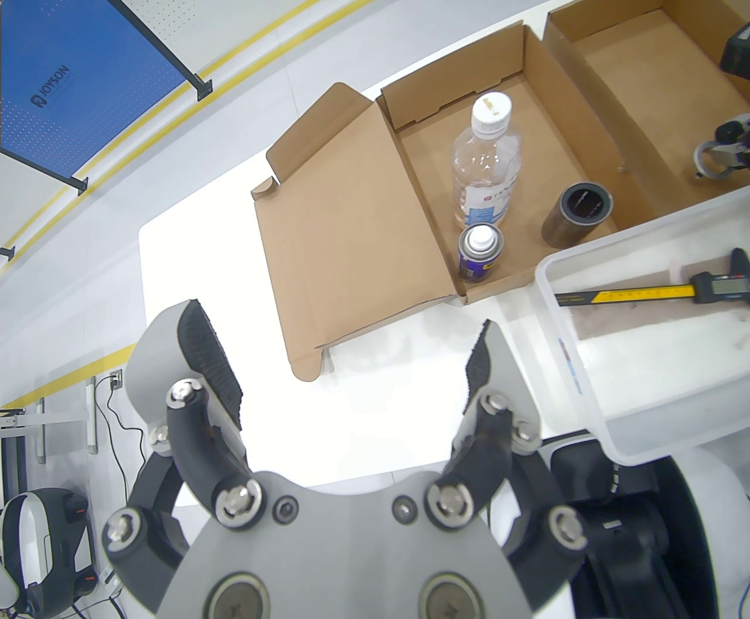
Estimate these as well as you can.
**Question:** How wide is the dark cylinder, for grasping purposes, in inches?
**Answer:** The estimated width of the dark cylinder is 1.9 inches.

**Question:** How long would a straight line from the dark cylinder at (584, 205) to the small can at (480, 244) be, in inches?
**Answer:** The Euclidean distance from the dark cylinder at (584, 205) to the small can at (480, 244) measures 5.4 inches.

